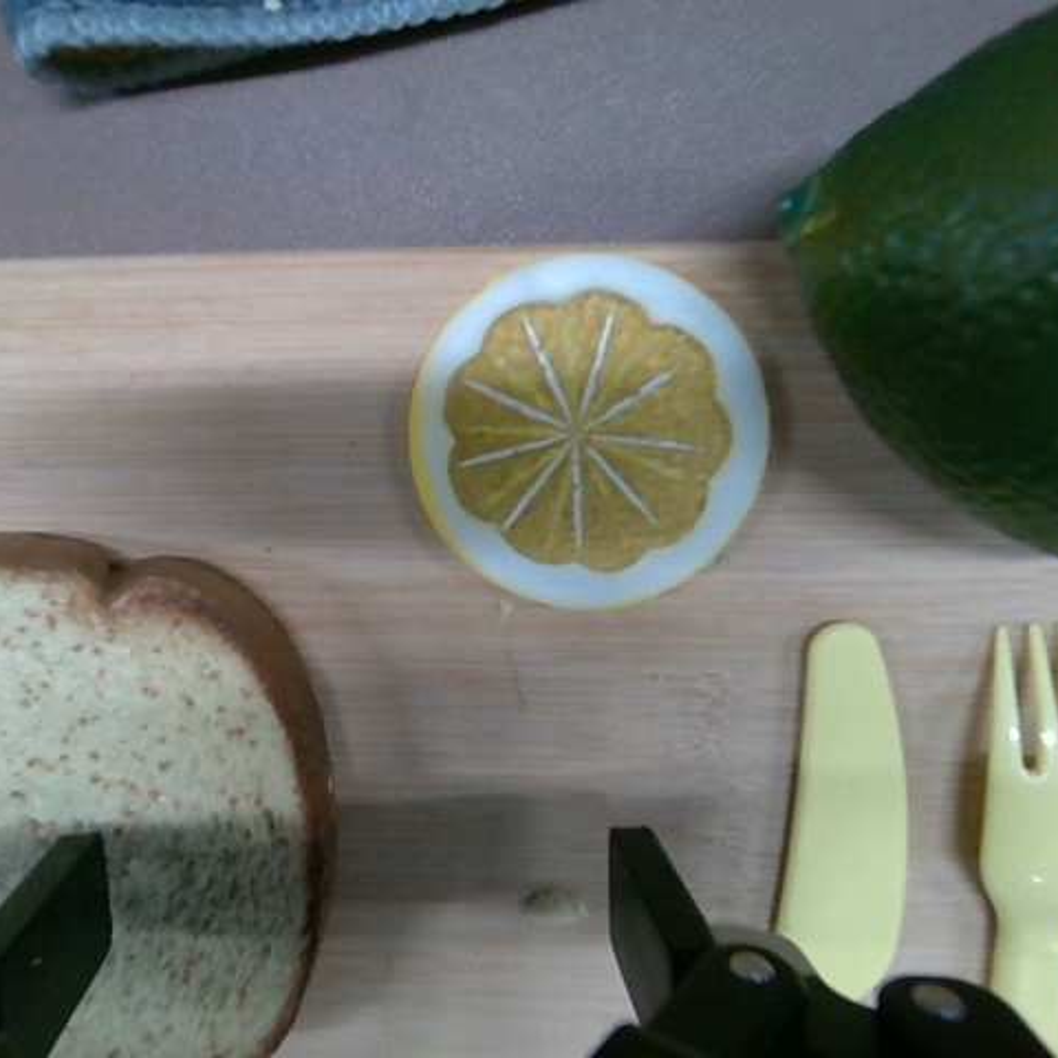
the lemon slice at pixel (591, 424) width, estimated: 0.058 m
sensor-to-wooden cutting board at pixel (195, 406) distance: 0.147 m
